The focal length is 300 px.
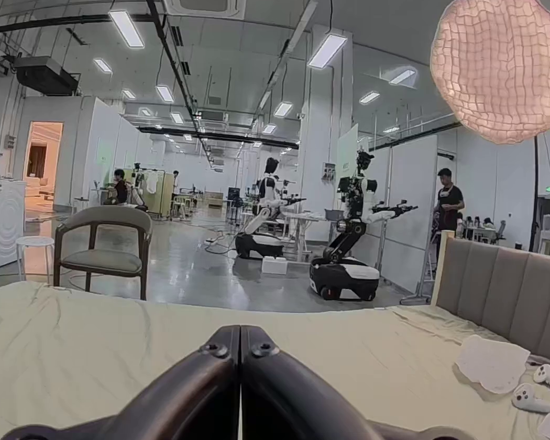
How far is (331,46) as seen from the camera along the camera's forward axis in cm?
408.3

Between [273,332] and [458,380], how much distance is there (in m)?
0.626

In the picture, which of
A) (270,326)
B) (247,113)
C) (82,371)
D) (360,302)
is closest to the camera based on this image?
(82,371)

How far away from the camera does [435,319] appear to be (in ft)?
3.844

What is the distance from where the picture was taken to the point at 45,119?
5.792 meters

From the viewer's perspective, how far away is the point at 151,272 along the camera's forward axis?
10.624 ft

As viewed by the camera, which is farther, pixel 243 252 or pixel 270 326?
pixel 243 252

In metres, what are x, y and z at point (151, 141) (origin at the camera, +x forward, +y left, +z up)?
(7.496, 3.394, 2.164)

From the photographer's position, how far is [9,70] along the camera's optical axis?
4700 mm

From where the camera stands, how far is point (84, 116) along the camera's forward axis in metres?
6.018

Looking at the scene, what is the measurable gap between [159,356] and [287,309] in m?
1.981

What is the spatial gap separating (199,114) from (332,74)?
156.89 inches

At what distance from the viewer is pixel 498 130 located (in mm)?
1266

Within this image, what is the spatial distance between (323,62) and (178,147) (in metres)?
4.755

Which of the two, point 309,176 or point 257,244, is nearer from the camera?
point 257,244

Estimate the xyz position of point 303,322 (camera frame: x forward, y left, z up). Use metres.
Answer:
(1.111, -0.113, -0.396)

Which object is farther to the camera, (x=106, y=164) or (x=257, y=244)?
(x=106, y=164)

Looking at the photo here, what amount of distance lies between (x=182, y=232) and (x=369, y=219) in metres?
4.419

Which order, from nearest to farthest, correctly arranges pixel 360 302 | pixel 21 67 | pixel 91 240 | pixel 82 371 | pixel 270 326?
1. pixel 82 371
2. pixel 270 326
3. pixel 91 240
4. pixel 360 302
5. pixel 21 67

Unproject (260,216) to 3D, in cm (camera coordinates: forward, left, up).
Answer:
(442.8, 22.1, 5.0)

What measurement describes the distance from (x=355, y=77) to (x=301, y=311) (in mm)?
7415

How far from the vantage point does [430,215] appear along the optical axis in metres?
2.867

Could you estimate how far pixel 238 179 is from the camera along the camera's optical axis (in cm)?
802.2
